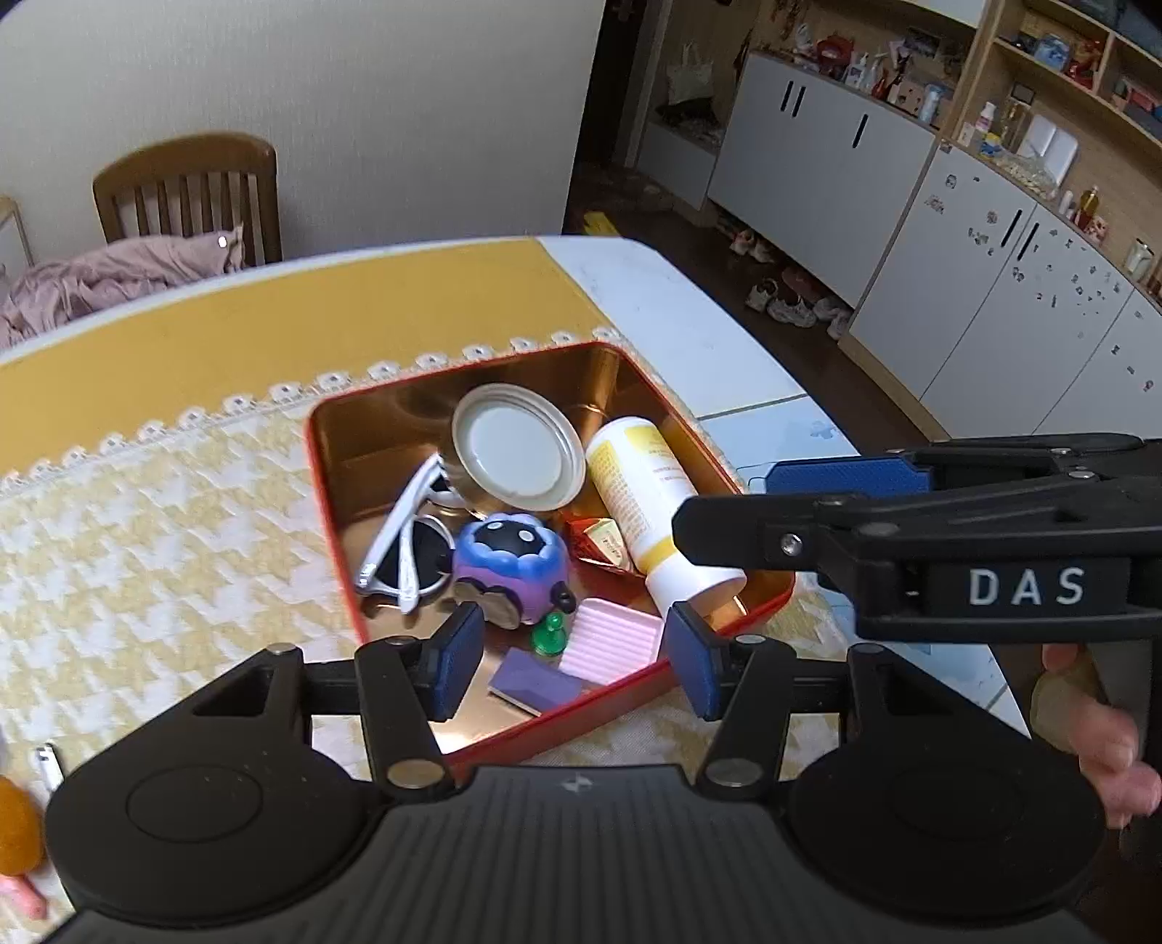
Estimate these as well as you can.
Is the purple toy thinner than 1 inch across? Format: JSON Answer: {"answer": false}
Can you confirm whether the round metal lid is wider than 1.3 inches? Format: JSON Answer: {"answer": true}
